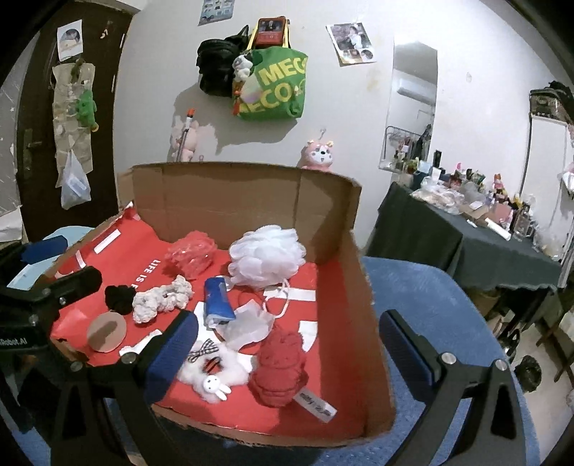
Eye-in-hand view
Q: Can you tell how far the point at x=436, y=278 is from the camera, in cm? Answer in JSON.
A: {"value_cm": 33}
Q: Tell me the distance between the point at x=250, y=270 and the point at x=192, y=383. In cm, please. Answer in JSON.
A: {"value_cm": 14}
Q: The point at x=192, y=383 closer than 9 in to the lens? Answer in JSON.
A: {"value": true}
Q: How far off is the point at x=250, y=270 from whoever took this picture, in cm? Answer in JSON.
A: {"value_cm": 24}
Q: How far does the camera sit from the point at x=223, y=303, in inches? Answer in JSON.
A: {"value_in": 8}
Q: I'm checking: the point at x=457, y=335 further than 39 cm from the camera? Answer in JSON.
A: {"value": false}
